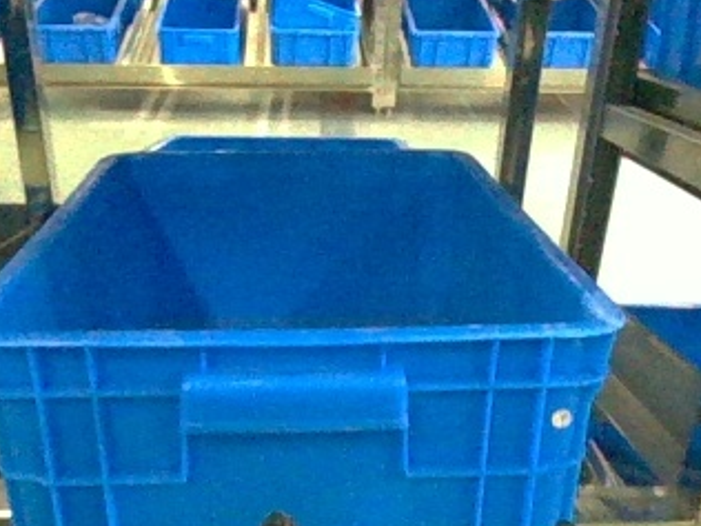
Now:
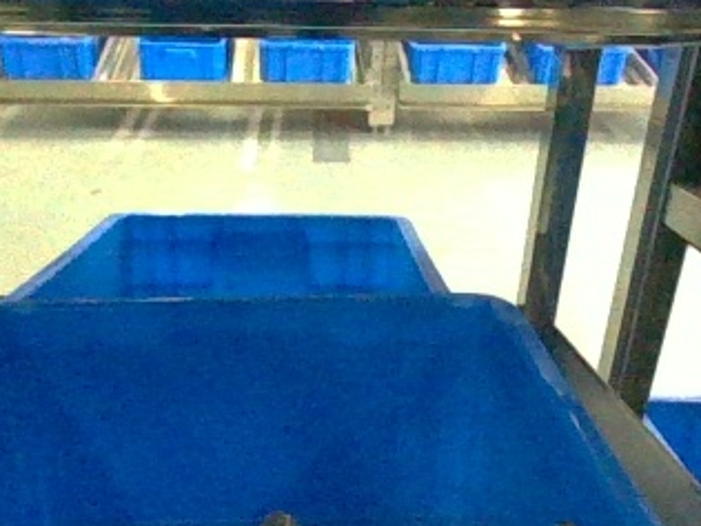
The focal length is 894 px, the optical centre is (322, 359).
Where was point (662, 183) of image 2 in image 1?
[598, 106]
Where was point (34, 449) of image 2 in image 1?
[142, 253]
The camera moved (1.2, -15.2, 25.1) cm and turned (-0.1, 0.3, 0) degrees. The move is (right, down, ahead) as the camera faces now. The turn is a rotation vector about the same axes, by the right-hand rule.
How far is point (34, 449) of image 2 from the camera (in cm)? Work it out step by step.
Match in image 1: (142, 253)
Lens distortion: small
With the camera's turn undone = (142, 253) rotated by (0.1, -0.3, 0) degrees = (137, 251)
Disparity in y = 251 - 449 = -198 px
Pixels from centre = 251 - 359 = -108 px
Depth = (focal length * move down - pixels from centre * move ahead) / disparity = (894 * (-15.2) - (-108) * 25.1) / (-198) = (-13588.8 - (-2710.8)) / (-198) = -10878 / (-198) = 54.9 cm
